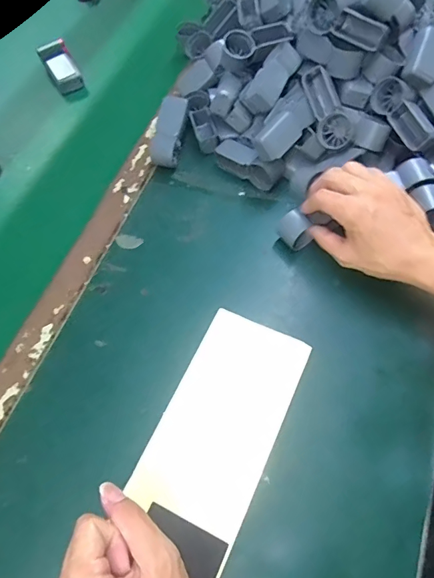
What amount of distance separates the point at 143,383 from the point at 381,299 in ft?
0.922

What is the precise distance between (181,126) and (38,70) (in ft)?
1.036

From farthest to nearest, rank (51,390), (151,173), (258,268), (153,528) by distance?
1. (151,173)
2. (258,268)
3. (51,390)
4. (153,528)

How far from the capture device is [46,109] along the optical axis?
2.190 feet

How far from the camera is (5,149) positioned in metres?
0.638

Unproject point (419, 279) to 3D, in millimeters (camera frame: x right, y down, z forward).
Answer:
(192, -9, 409)

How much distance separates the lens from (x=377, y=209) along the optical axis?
0.414 meters

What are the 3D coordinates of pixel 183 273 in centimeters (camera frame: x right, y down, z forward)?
(-3.9, -1.8, 51.4)

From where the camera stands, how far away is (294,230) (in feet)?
1.612

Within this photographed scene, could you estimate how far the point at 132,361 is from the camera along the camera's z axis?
46.5 cm

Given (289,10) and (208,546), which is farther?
(289,10)

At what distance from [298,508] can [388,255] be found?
24.9 cm

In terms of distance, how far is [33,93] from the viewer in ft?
2.250

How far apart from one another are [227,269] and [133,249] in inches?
4.61

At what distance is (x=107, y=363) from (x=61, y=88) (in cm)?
46.8

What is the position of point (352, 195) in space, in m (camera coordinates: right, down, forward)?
(0.132, -0.091, 0.422)

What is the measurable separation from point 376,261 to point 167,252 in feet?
0.786

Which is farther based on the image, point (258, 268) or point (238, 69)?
point (238, 69)

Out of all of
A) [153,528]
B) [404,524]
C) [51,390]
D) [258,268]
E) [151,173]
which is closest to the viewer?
[153,528]

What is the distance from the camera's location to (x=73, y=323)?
1.569ft

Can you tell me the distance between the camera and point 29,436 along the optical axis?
420 millimetres

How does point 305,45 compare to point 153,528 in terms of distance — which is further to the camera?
point 305,45

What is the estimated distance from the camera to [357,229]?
1.376ft
